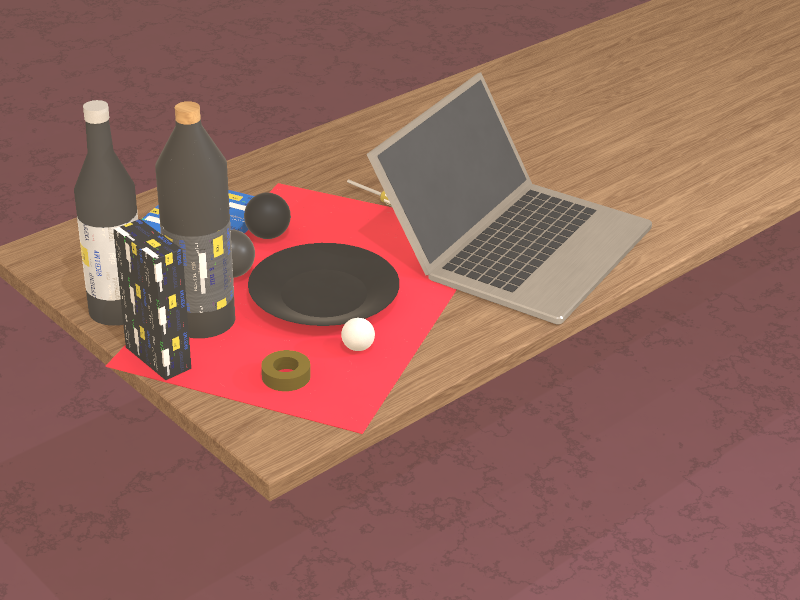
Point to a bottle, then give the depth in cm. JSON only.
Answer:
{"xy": [198, 220], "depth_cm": 180.5}

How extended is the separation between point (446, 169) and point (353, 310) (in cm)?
27.1

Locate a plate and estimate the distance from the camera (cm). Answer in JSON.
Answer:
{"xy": [323, 284], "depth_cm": 200.7}

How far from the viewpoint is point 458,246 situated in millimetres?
2078

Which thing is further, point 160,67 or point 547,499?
point 160,67

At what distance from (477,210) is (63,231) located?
0.600 m

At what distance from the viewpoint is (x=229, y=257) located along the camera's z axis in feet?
6.141

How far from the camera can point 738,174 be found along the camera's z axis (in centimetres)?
229.8

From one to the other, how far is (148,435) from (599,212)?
109.6 cm

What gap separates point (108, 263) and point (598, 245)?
69.1cm

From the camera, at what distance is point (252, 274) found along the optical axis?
6.541 feet

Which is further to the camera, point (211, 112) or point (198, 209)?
point (211, 112)

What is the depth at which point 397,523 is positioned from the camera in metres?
2.636

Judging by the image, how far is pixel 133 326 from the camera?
1.841 m

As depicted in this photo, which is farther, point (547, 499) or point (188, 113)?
point (547, 499)

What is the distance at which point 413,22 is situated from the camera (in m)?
4.505

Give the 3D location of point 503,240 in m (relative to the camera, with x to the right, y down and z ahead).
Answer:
(0.148, -0.085, 2.096)

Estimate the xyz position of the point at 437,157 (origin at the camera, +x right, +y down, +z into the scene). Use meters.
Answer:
(0.053, -0.202, 2.077)

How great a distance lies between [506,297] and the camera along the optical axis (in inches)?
77.72
